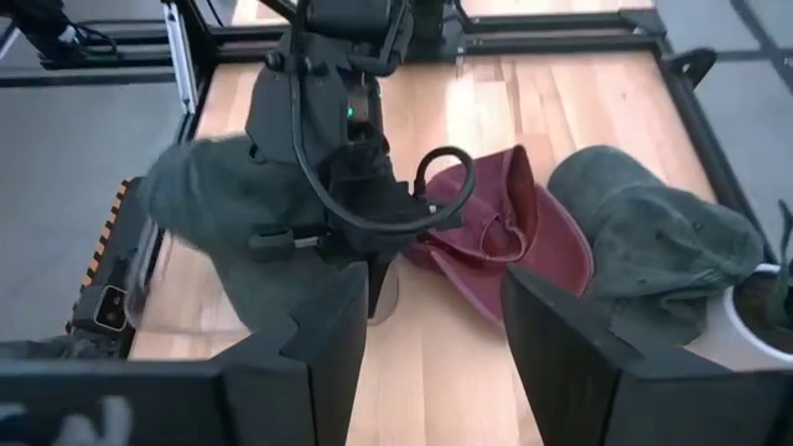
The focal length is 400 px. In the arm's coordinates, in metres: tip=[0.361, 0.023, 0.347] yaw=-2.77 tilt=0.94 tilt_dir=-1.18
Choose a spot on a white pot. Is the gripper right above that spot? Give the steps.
White pot: at (727, 345)
Where the gripper would land: (415, 432)
Error right in the image ≈ 0.303 m
Error up in the image ≈ 0.069 m
Image right, in the arm's axes = (cos(yaw), sin(yaw)) = (cos(-2.77), sin(-2.77)) = (-0.932, -0.363)
Image up, in the arm's axes = (-sin(yaw), cos(yaw)) = (0.363, -0.932)
Move = error right · image right + error up · image up = 0.303 · (-0.932, -0.363) + 0.069 · (0.363, -0.932) = (-0.257, -0.174) m
Target = tip + move = (0.361, 0.023) + (-0.257, -0.174) = (0.104, -0.151) m
Distance to move = √((-0.257)² + (-0.174)²) = 0.310 m
Lined up (within 0.02 m)? 0.310 ≥ 0.02, so no
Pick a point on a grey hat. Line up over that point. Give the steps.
Grey hat: at (675, 245)
Where the gripper would land: (415, 432)
Error right in the image ≈ 0.267 m
Error up in the image ≈ 0.158 m
Image right, in the arm's axes = (cos(yaw), sin(yaw)) = (cos(-2.77), sin(-2.77)) = (-0.932, -0.363)
Image up, in the arm's axes = (-sin(yaw), cos(yaw)) = (0.363, -0.932)
Move = error right · image right + error up · image up = 0.267 · (-0.932, -0.363) + 0.158 · (0.363, -0.932) = (-0.191, -0.244) m
Target = tip + move = (0.361, 0.023) + (-0.191, -0.244) = (0.170, -0.221) m
Distance to move = √((-0.191)² + (-0.244)²) = 0.310 m
Lined up before moving (within 0.02 m)? 0.310 ≥ 0.02, so no
